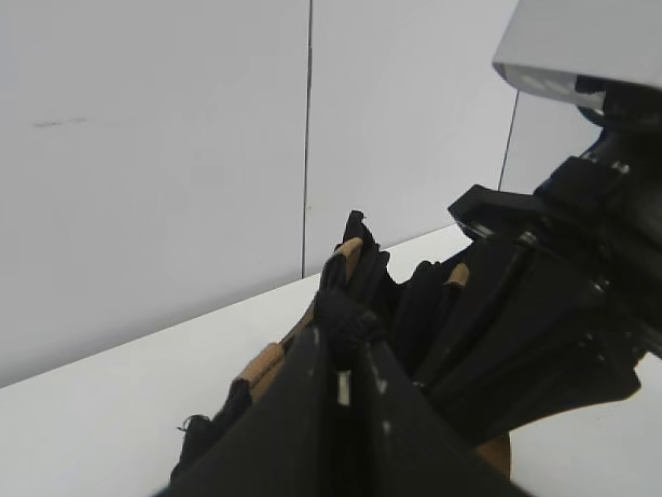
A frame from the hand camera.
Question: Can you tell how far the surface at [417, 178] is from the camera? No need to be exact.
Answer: 77 cm

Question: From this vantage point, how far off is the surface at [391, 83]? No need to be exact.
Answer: 66 cm

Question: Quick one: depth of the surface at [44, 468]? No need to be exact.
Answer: 41 cm

